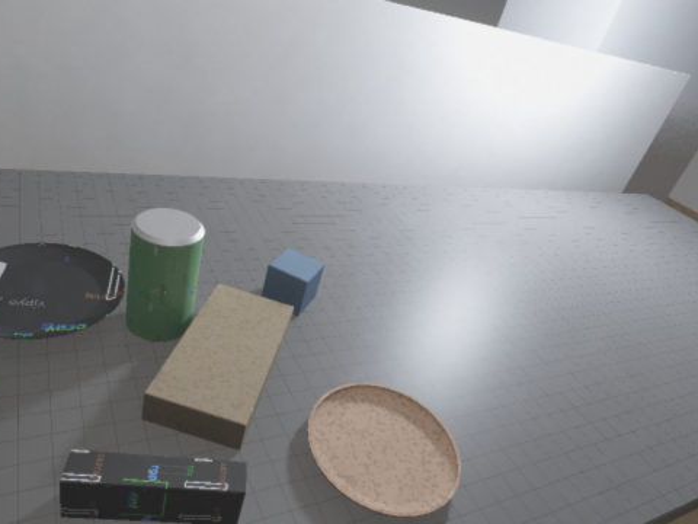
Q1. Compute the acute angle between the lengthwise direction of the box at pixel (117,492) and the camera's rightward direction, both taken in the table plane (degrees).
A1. 8°.

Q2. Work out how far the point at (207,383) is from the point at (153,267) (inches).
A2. 5 in.

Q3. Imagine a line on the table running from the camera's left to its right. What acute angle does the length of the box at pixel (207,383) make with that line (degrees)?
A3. 82°.

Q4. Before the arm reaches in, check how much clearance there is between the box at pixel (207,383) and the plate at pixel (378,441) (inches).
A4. 2 in.

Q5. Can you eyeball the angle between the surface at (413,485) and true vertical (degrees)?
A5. 90°.

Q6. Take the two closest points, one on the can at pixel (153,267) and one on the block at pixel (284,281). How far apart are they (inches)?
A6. 4 in.

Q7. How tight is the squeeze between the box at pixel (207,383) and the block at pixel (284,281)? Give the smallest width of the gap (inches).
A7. 1 in.

